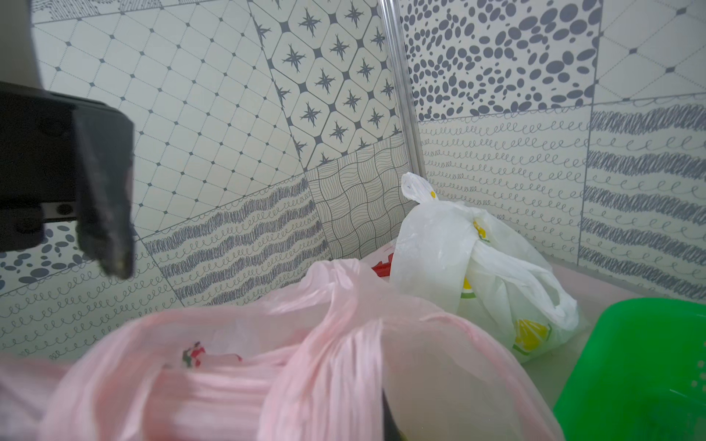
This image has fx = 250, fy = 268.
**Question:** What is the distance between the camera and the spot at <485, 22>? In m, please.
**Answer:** 0.446 meters

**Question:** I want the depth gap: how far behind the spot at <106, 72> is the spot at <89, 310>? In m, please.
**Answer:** 0.064 meters

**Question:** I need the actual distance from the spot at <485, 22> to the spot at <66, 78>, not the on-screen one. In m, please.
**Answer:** 0.711 meters

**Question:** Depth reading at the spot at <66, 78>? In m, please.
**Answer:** 0.393 meters

